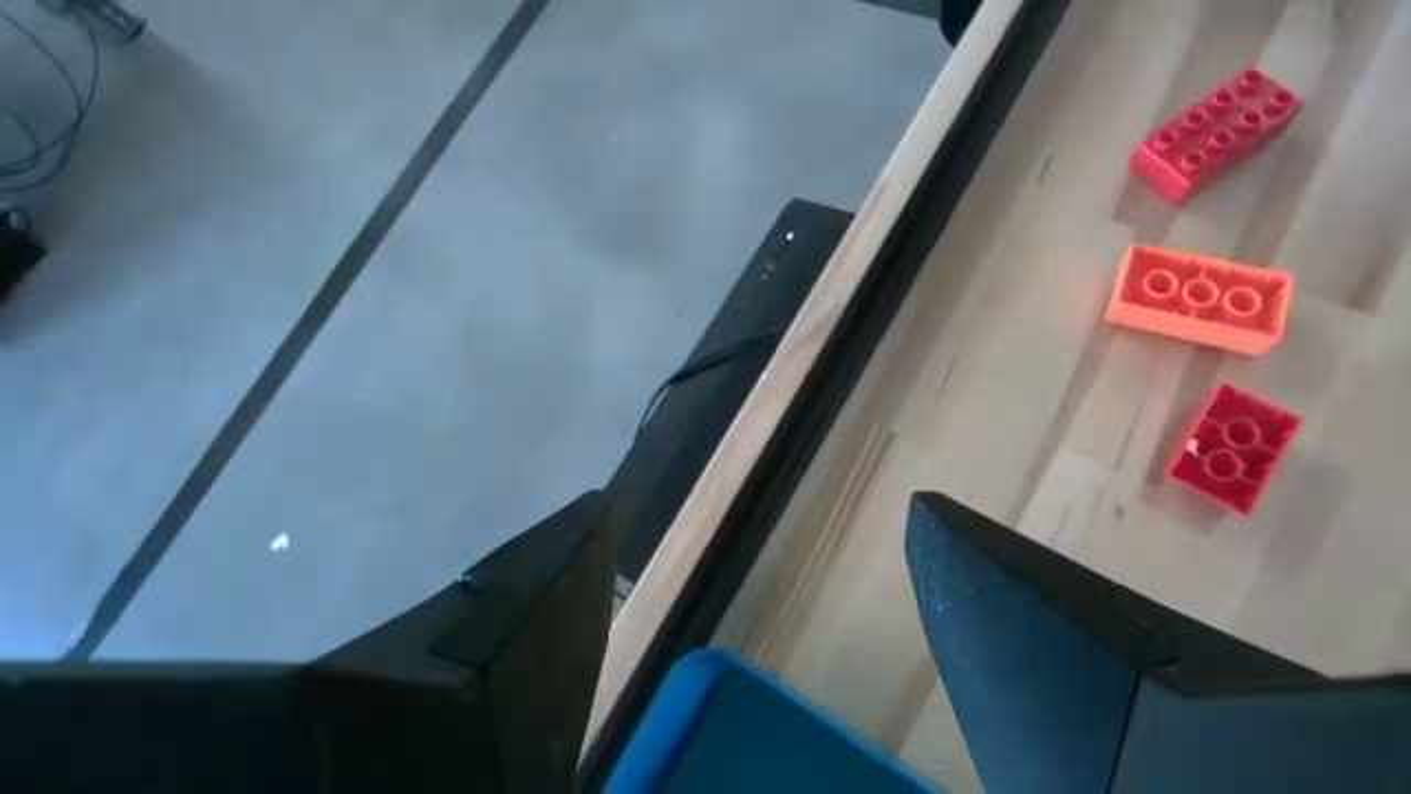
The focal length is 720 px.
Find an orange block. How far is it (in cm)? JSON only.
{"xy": [1213, 301], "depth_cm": 30.7}
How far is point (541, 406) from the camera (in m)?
1.426
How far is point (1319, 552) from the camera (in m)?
0.287
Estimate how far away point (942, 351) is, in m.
0.353
